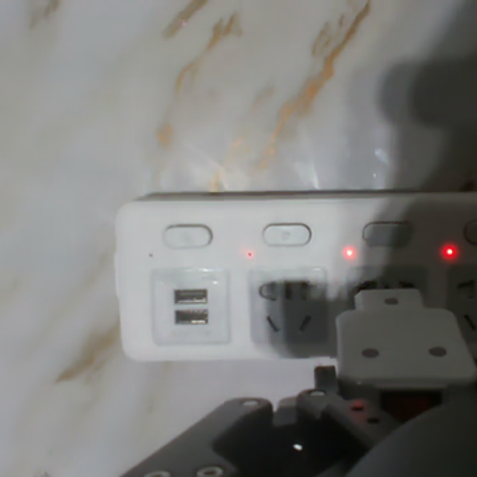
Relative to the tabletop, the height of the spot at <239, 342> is 0.032 meters.
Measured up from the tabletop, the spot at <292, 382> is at 0.000 meters.
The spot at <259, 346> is 0.032 meters above the tabletop.
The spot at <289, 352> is 0.031 meters above the tabletop.
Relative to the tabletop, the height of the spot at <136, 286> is 0.033 meters.
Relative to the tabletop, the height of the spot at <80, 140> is 0.000 meters.
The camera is 0.280 meters above the tabletop.
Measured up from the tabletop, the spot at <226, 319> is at 0.032 meters.
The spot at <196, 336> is 0.032 meters above the tabletop.
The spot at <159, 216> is 0.029 meters above the tabletop.
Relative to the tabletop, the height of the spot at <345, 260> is 0.032 meters.
